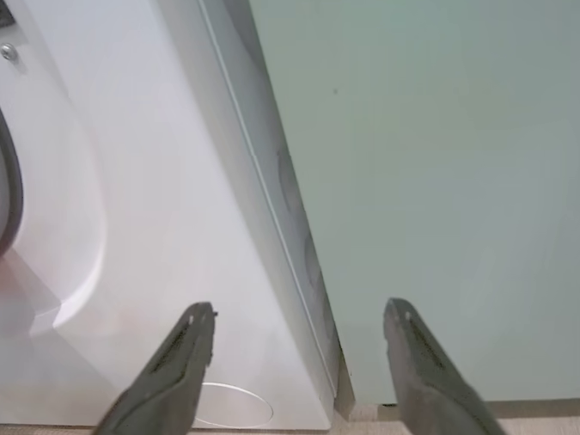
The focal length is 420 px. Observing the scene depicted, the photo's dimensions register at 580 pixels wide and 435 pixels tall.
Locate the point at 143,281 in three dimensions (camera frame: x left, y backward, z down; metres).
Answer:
(0.113, -0.322, 0.050)

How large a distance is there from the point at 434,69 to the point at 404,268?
0.136 metres

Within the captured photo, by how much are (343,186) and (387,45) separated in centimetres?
8.2

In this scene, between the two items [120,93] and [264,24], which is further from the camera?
[120,93]

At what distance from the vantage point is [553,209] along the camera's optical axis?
9.63 inches

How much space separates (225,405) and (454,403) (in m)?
0.428

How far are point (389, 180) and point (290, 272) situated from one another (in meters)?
0.114

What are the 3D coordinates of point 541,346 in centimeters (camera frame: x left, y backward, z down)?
(-20.4, -32.8, 10.5)

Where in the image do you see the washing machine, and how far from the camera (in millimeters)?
(131, 219), 280 millimeters

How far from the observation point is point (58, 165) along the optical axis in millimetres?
282

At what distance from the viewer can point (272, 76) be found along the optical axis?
0.700ft

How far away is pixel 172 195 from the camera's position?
0.861ft

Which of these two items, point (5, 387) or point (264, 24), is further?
point (5, 387)

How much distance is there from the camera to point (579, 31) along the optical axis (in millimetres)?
185

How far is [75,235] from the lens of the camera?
1.062 feet

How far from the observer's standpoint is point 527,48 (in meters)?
0.192

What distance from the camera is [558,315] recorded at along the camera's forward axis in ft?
0.990

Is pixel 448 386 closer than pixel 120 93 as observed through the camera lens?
Yes
